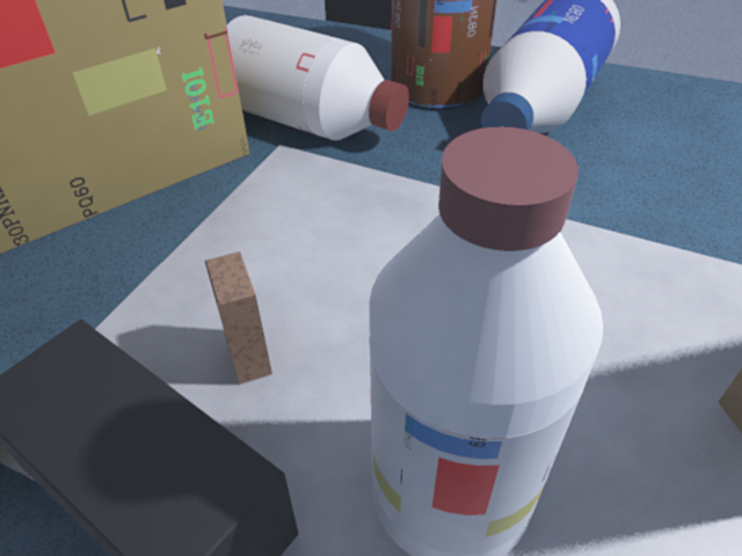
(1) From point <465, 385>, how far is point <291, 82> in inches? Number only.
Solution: 12
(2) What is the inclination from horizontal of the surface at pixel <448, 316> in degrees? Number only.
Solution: 59
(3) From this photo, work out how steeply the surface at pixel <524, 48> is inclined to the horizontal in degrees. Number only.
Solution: 34
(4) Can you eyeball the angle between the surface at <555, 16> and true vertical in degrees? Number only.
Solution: 86
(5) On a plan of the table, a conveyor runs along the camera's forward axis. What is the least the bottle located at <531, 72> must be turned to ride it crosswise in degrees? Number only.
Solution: 61
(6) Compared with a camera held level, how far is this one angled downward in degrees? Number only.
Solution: 45
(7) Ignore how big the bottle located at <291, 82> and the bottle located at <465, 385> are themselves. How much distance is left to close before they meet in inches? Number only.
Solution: 8
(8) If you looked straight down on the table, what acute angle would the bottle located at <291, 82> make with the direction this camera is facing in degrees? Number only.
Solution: 58
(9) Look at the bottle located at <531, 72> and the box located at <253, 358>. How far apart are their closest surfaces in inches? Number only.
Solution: 8
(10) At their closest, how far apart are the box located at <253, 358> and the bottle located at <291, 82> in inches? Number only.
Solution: 6
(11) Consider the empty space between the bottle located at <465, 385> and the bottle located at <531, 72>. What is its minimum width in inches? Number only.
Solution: 8
